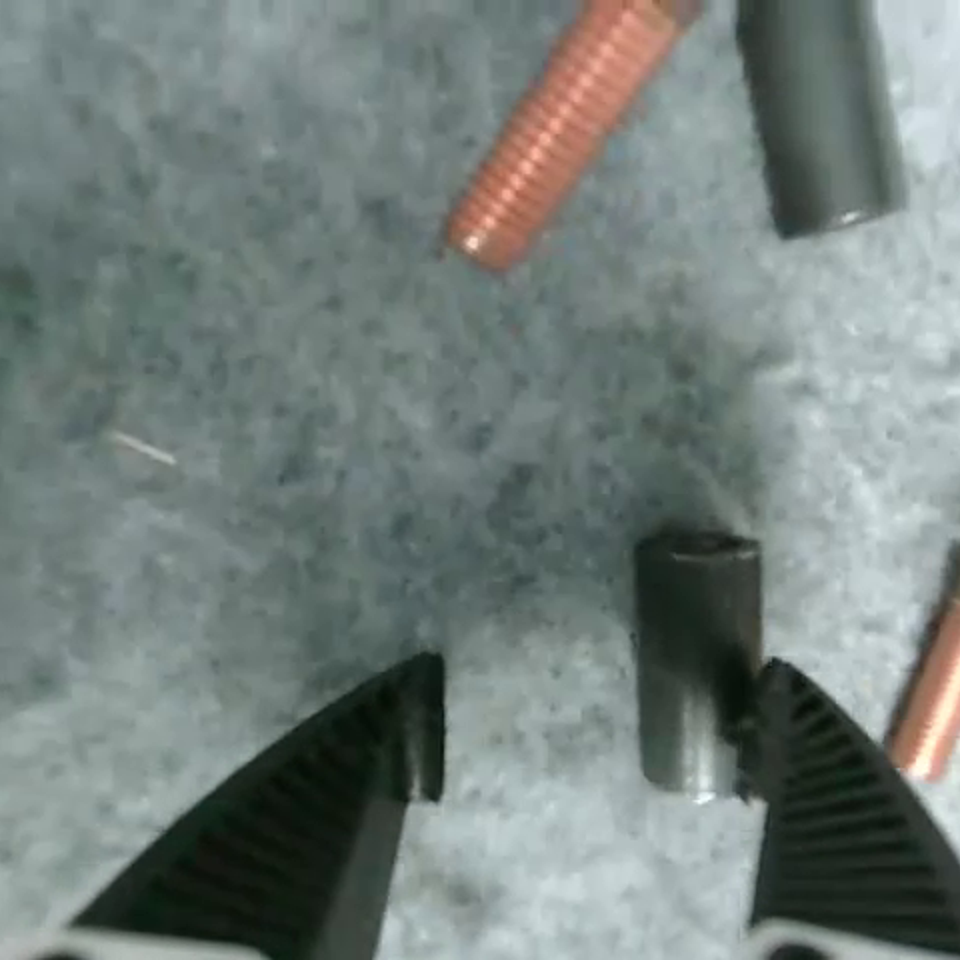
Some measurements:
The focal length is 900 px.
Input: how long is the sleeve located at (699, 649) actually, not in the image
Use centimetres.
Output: 3.8 centimetres.
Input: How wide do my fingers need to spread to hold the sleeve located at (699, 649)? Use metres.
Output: 0.018 metres.
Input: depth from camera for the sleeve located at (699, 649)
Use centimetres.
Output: 12.4 centimetres.
